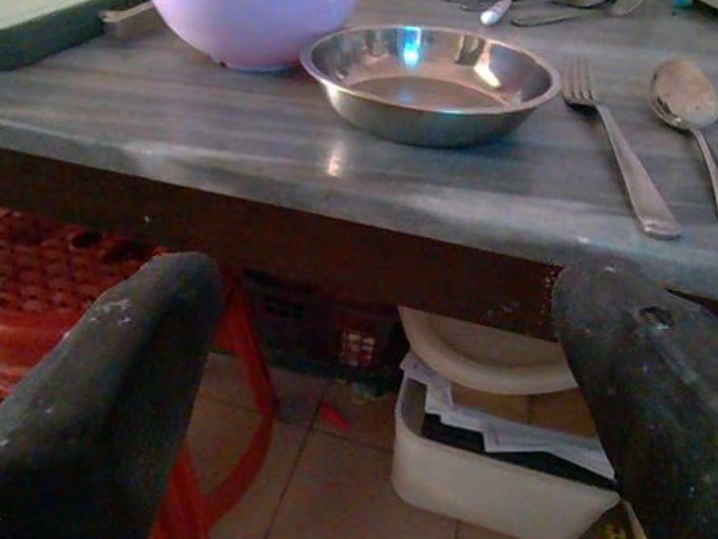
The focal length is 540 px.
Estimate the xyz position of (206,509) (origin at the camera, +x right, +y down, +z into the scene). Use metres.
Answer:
(-0.205, 0.324, 0.721)

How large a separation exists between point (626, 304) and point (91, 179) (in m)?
0.28

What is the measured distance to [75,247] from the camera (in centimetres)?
57.1

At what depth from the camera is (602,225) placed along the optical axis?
0.753 feet

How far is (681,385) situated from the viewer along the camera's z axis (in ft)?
0.22

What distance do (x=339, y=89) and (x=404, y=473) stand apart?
2.147 ft

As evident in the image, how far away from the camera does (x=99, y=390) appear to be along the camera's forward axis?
2.40 inches

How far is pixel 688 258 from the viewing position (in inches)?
8.55

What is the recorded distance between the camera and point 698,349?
6.9 cm

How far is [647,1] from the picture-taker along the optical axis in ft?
1.97

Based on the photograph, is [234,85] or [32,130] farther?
[234,85]

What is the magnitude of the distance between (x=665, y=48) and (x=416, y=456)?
1.815ft

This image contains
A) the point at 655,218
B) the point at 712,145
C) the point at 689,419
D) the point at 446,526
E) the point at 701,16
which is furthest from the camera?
the point at 446,526

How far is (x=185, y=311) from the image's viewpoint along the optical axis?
0.08m

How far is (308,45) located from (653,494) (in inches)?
12.26

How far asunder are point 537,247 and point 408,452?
0.56 metres

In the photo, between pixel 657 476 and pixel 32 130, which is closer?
pixel 657 476

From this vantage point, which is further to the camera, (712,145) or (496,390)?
(496,390)

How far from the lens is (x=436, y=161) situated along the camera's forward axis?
0.26 meters

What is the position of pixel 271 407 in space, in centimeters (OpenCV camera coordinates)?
(-14.2, 22.5, 87.2)

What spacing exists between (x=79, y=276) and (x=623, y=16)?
623 millimetres

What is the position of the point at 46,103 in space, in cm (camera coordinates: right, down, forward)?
(-17.4, -9.2, 29.0)

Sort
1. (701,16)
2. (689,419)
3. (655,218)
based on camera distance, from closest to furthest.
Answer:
(689,419) → (655,218) → (701,16)
